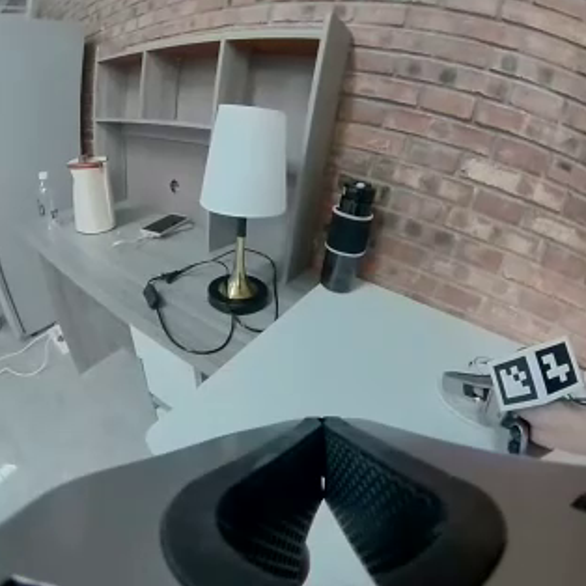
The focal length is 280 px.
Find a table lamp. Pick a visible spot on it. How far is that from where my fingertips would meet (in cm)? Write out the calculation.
Where the fingertips would meet: pixel (338, 413), depth ≈ 11.0 cm
Table lamp: pixel (245, 161), depth ≈ 41.7 cm
Forward = object depth − fingertip depth = 41.7 − 11.0 = 30.7 cm
Right of the fingertips ≈ -12.4 cm
Down from the fingertips ≈ -24.7 cm
Total distance = √(forward² + right² + down²) = √(30.7² + (-12.4)² + (-24.7)²) = 41.3 cm
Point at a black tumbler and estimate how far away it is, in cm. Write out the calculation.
Pixel: (349, 228)
Edges: (337, 292), (359, 182)
Apparent span = √((359 − 337)² + (292 − 182)²) = 112 px
Actual span ≈ 25.1 cm
Depth = focal length × actual span ÷ apparent span = 280 × 25.1 ÷ 112 = 62.8 cm
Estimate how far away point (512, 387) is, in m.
0.285
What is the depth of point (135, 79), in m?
0.767
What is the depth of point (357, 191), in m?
0.558
